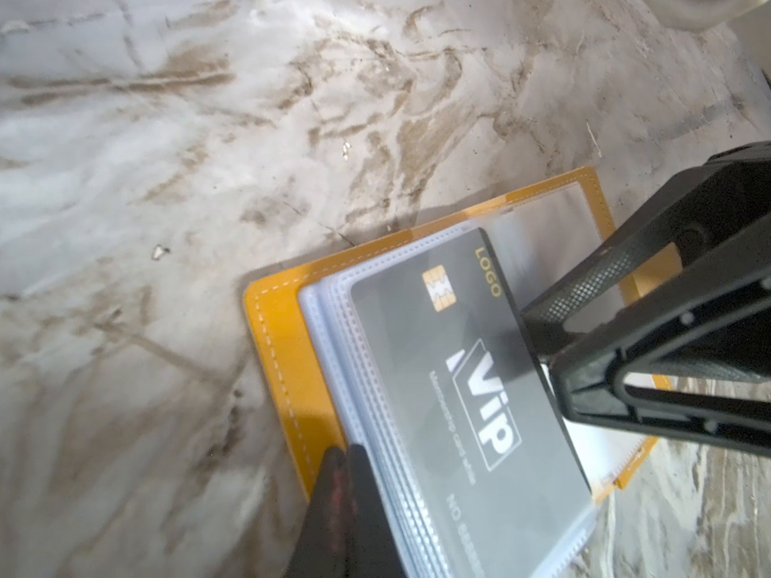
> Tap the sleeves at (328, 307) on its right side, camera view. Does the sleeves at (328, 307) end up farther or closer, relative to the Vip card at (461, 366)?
farther
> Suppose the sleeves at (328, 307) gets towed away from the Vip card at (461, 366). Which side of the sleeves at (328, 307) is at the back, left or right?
right
